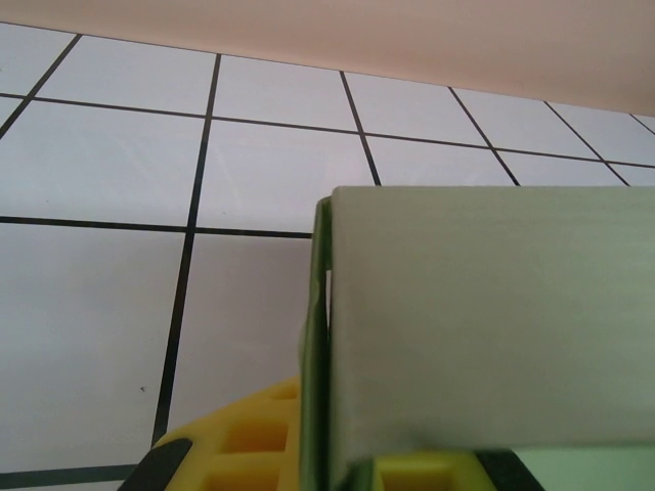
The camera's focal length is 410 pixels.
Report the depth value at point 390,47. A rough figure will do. 364 millimetres
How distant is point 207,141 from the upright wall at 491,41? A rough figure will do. 293 millimetres
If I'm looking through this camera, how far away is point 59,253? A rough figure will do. 162 millimetres
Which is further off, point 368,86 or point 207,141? Point 368,86
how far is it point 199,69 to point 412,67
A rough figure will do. 194 millimetres
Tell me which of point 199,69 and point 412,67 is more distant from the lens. Point 412,67
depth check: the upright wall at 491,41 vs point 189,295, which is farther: The upright wall at 491,41
